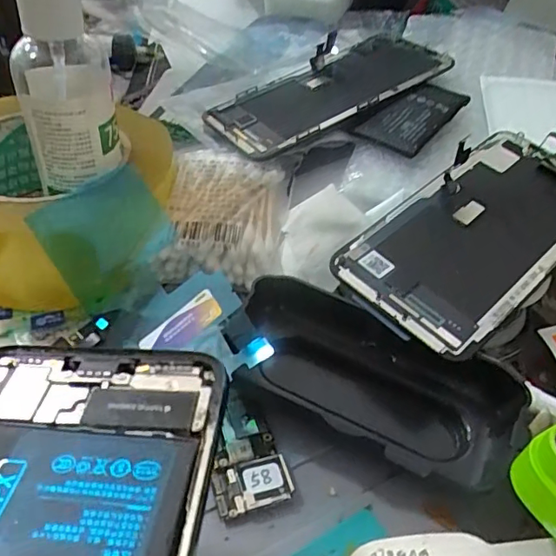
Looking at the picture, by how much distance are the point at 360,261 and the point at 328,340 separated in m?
0.035

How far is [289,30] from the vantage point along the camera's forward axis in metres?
0.402

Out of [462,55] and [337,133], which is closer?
[337,133]

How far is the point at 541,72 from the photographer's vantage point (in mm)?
329

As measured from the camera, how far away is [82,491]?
114 millimetres

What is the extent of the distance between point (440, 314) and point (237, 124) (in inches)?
6.37

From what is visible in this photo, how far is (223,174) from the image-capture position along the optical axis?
27.2cm

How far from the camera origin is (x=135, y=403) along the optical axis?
0.132 meters

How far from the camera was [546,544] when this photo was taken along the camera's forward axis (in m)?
0.175

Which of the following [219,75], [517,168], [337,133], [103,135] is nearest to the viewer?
[103,135]

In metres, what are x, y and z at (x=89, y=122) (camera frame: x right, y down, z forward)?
(-0.078, -0.064, 0.224)

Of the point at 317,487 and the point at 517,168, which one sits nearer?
the point at 317,487

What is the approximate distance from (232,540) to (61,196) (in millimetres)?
155

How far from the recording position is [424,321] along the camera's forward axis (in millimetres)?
209

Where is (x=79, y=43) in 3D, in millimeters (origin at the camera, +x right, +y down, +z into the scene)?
(-78, -92, 214)

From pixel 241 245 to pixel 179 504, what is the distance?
151 mm

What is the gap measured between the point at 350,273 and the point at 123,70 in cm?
27.3

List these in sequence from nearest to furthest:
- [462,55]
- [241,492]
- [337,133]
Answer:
[241,492], [337,133], [462,55]

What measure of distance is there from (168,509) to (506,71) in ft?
1.045

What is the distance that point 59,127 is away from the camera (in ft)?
0.727

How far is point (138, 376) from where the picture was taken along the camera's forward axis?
0.462 ft

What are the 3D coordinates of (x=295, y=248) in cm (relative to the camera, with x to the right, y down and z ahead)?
(0.8, -1.4, 25.8)

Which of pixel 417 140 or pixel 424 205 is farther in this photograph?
pixel 417 140
